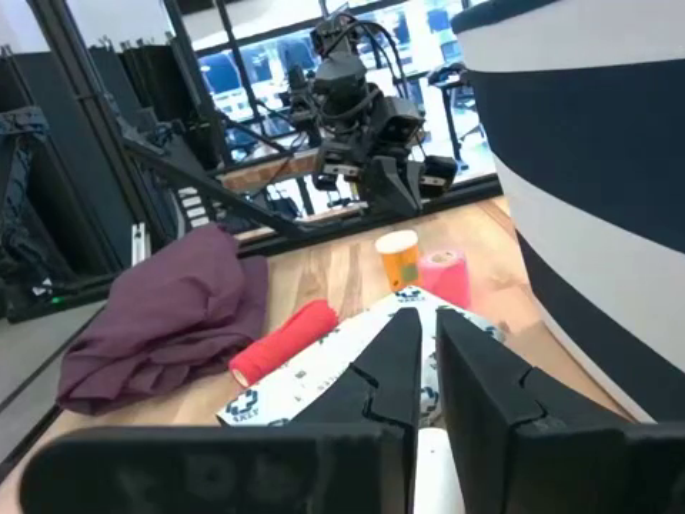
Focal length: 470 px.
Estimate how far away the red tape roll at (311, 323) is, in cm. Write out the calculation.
Real span ≈ 10.7 cm
Opposite edges: (234, 375), (331, 309)
Apparent span = √((331 − 234)² + (375 − 309)²) = 117 px
Depth = focal length × real span / apparent span = 470 × 10.7 / 117 = 43.0 cm
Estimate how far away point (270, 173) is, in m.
1.753
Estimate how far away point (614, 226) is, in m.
0.203
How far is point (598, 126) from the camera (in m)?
0.184
